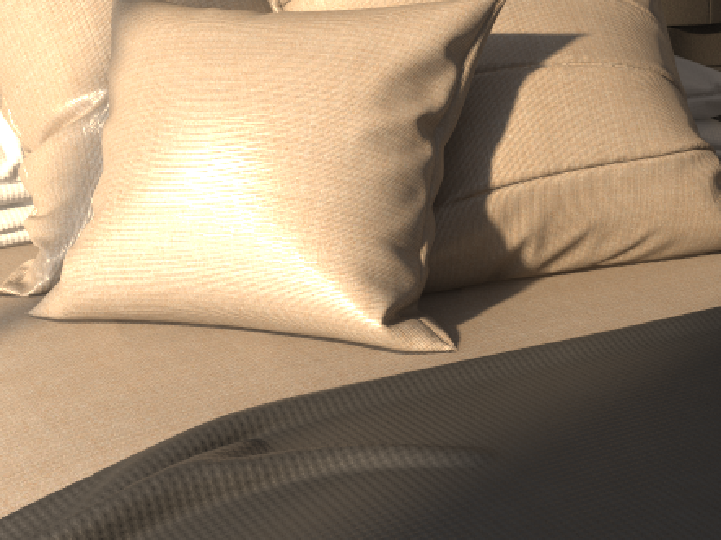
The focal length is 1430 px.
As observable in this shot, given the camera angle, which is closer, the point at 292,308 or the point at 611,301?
the point at 292,308

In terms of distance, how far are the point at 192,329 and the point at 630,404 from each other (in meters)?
0.58

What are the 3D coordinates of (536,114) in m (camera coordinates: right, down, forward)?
(0.22, -0.20, 1.83)

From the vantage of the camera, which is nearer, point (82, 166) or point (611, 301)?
point (611, 301)

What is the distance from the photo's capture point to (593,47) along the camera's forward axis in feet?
6.23

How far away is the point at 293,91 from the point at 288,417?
450 millimetres

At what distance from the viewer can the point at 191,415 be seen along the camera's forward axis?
147 cm

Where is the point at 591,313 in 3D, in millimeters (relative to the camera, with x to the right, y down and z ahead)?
(281, 52, 1729)

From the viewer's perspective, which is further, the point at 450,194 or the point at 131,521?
the point at 450,194

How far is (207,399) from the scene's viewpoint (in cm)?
150

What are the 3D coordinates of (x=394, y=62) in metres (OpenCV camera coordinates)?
(0.04, -0.24, 1.67)

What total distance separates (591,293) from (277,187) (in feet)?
1.45

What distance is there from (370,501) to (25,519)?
298 mm

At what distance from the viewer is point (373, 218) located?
1617 millimetres

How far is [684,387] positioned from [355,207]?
43 cm

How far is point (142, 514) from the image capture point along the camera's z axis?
3.93 ft

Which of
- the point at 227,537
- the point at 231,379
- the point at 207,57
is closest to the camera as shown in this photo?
the point at 227,537

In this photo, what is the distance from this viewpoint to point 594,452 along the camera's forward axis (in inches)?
49.8

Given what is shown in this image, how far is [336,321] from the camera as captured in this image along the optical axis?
1603 mm

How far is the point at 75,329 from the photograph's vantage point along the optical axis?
175 cm

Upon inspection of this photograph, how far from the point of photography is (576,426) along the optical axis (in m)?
1.32

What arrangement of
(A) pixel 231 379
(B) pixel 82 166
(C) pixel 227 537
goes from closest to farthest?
(C) pixel 227 537 < (A) pixel 231 379 < (B) pixel 82 166

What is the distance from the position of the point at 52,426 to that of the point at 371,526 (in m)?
0.46
